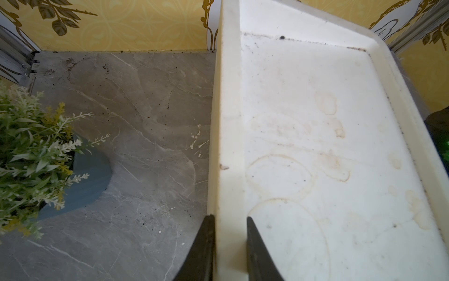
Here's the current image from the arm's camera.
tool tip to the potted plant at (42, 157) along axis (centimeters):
8
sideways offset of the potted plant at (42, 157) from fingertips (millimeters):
192 to the left
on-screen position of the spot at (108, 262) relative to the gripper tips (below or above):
below
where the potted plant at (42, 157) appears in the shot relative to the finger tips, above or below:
above
